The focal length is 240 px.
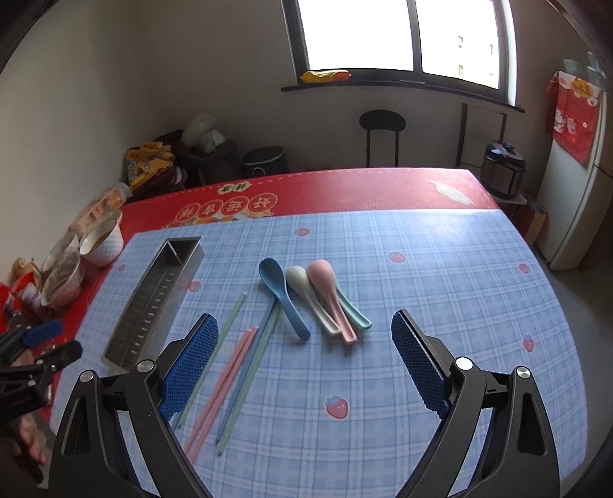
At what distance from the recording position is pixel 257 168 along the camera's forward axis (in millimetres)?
1112

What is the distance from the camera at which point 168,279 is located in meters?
0.409

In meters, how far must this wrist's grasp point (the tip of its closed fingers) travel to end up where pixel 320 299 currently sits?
0.209

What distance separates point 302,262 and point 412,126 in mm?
1175

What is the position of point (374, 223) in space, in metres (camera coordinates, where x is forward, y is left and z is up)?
(0.439, -0.139, 0.060)

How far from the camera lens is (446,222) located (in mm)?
410

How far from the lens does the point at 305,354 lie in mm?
279

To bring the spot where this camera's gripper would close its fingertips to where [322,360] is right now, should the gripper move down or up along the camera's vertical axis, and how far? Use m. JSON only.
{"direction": "down", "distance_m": 0.094}

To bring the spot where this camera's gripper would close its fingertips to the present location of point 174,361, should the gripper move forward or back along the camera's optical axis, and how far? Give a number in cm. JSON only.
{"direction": "back", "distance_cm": 5.6}

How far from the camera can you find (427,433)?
0.178 meters

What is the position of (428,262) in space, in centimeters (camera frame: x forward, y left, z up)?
(35.0, -20.8, -1.3)

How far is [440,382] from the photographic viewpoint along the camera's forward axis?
0.206ft

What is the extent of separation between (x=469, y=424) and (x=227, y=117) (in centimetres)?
143.7

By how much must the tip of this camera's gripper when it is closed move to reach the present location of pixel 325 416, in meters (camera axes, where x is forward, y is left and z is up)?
(0.090, -0.025, -0.144)

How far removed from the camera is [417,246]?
379 millimetres

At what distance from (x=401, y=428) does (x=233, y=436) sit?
0.628ft

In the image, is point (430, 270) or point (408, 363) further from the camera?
point (430, 270)

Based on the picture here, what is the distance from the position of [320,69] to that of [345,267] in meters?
1.242

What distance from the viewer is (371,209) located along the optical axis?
47.1 centimetres

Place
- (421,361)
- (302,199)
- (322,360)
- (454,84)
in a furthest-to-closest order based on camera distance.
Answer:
(454,84) > (302,199) > (322,360) > (421,361)

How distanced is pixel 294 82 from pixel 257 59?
0.800 feet

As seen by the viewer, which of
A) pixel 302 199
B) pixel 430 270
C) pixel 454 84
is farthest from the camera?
pixel 454 84

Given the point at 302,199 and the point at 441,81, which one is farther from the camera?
the point at 441,81

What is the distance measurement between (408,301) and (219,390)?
28.2 centimetres

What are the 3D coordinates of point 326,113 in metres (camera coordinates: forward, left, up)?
(1.090, -0.127, 0.747)

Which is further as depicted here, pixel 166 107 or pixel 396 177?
pixel 166 107

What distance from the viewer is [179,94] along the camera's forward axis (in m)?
1.011
